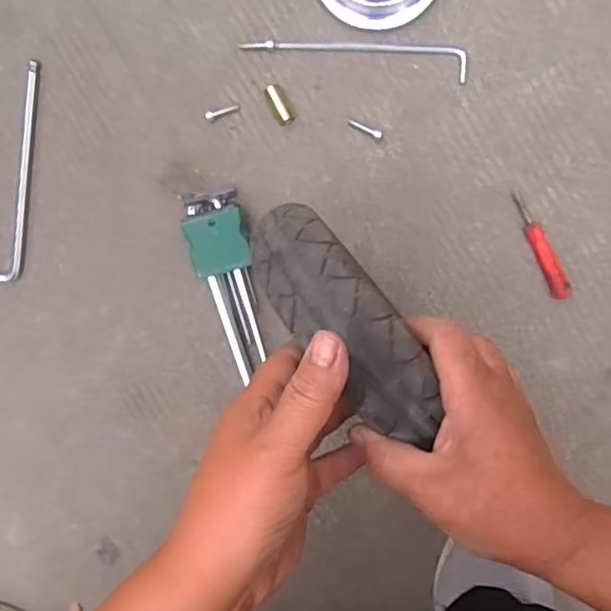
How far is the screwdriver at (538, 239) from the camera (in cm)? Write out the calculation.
Edges: (514, 193), (562, 300)
Real span across the view ~ 9.4 cm
Apparent span = sqrt((562 - 514)**2 + (300 - 193)**2) = 117 px
Focal length ~ 570 px
Distance = focal length * real span / apparent span = 570 * 9.4 / 117 = 45.8 cm
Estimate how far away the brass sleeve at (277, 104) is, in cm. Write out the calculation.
Edges: (269, 84), (289, 125)
Real span across the view ~ 3.7 cm
Apparent span = sqrt((289 - 269)**2 + (125 - 84)**2) = 46 px
Distance = focal length * real span / apparent span = 570 * 3.7 / 46 = 45.8 cm
